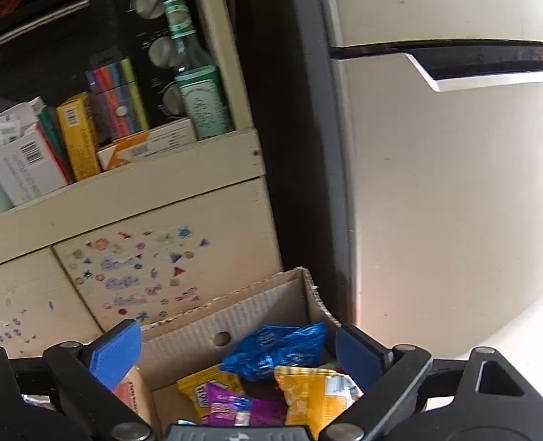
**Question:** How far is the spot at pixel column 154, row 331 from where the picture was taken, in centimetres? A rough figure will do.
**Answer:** 31cm

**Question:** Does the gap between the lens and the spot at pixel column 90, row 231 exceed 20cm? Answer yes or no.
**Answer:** yes

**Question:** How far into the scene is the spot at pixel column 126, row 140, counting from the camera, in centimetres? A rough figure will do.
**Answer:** 38cm

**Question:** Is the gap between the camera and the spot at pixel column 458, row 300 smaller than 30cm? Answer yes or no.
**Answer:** no

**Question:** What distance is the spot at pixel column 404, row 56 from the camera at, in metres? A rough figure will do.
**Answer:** 0.29m

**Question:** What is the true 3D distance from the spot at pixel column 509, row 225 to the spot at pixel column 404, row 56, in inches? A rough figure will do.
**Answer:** 13in

